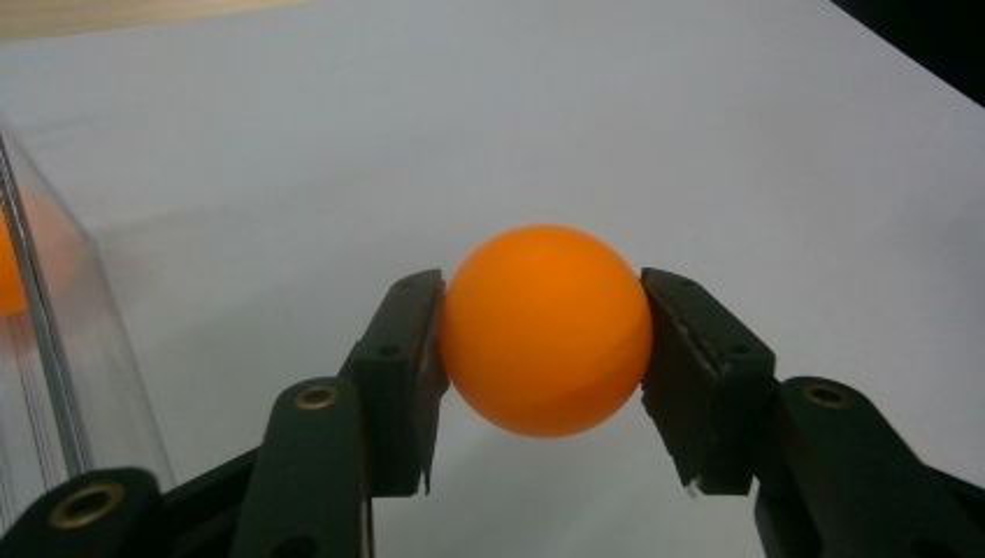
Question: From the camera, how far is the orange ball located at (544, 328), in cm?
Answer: 7.9

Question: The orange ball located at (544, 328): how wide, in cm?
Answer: 3.6

